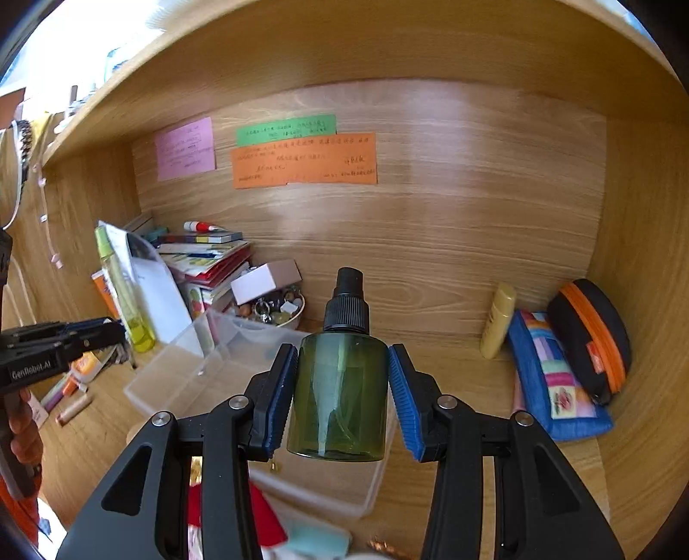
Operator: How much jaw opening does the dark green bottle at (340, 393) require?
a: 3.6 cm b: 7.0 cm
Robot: a
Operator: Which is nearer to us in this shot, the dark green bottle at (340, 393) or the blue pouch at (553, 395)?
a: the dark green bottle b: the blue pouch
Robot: a
